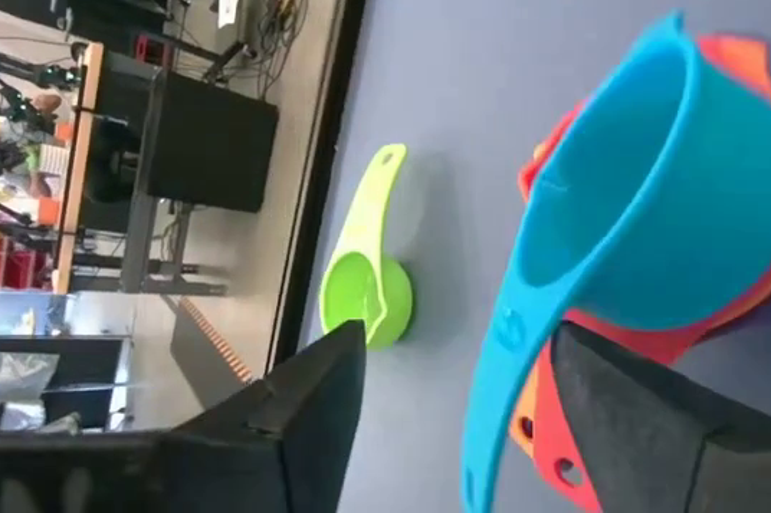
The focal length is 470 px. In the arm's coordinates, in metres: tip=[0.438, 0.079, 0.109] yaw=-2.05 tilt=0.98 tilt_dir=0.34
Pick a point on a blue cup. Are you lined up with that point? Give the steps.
Blue cup: pixel (660, 219)
Going straight down, the gripper lands at: (653, 354)
Offset right in the image ~ 0.041 m
Offset up in the image ~ 0.026 m
Image right, in the arm's axes = (cos(yaw), sin(yaw)) = (cos(-2.05), sin(-2.05)) = (-0.461, -0.887)
Image up, in the arm's axes = (-sin(yaw), cos(yaw)) = (0.887, -0.461)
Move = offset right * image right + offset up * image up = 0.041 * (-0.461, -0.887) + 0.026 * (0.887, -0.461) = (0.004, -0.048) m
Goal = tip + move = (0.438, 0.079) + (0.004, -0.048) = (0.442, 0.031) m
Distance to move = sqrt(0.004**2 + (-0.048)**2) = 0.048 m
Lined up (within 0.02 m)? 0.048 >= 0.02, so no
